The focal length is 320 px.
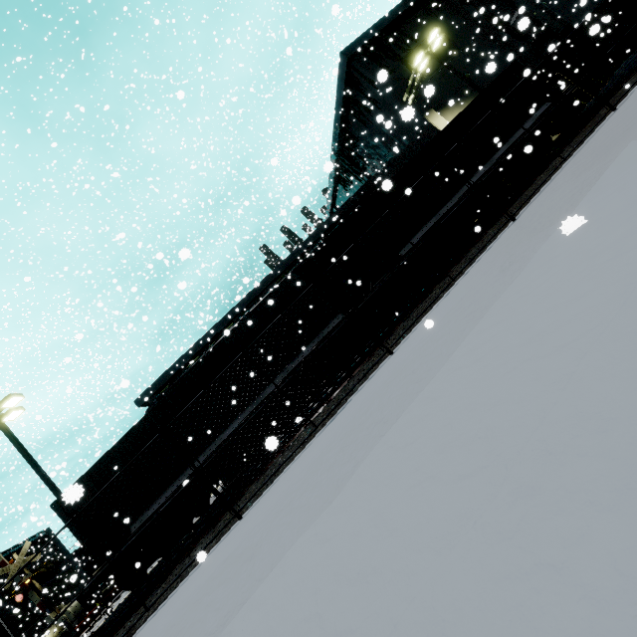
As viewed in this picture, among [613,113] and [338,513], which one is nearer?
[338,513]

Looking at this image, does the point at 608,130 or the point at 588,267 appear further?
the point at 608,130

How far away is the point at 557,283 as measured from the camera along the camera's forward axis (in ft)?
5.79

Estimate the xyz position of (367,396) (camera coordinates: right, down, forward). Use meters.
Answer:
(0.74, 1.17, 4.77)

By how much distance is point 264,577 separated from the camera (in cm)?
318

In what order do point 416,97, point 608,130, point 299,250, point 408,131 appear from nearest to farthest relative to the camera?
point 608,130 → point 416,97 → point 408,131 → point 299,250

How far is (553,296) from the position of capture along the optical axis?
5.47 ft

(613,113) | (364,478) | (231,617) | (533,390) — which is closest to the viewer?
(533,390)

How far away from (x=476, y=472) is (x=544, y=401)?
1.07 ft

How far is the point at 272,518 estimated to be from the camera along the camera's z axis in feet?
12.7

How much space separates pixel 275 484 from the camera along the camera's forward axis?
5.73 meters

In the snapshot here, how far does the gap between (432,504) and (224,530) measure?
6243 mm

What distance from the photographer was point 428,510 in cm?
112

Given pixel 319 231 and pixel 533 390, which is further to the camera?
pixel 319 231

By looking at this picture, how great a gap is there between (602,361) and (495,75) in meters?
32.5

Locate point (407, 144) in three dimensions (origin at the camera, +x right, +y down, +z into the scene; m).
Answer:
(7.40, -14.43, 26.45)

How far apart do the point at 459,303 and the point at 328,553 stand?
13.0 ft

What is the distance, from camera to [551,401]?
103 centimetres

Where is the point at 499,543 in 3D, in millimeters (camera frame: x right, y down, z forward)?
(435, 542, 766)

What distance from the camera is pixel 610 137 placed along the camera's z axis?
6.73m

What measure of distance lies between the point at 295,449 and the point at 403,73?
2865 centimetres

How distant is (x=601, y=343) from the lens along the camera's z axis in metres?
1.04

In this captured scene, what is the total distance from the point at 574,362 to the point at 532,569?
0.70 meters
